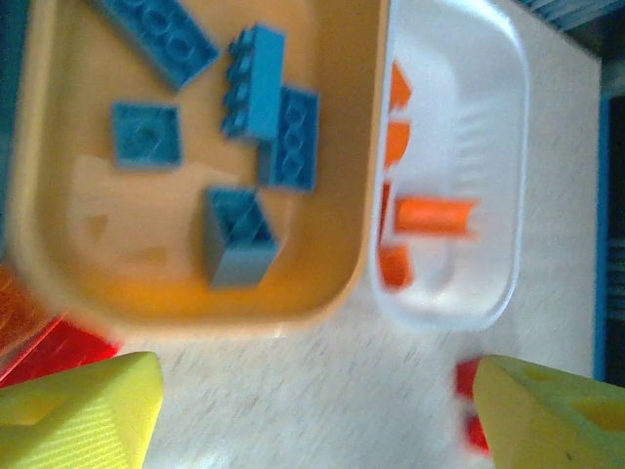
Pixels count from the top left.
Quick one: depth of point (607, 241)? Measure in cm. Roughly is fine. 59 cm
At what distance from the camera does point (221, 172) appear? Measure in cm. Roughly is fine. 23 cm
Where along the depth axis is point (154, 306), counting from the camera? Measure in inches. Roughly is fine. 7 in
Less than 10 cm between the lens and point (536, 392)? Yes
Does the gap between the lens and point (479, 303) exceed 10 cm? Yes
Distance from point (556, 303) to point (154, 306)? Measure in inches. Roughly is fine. 20 in
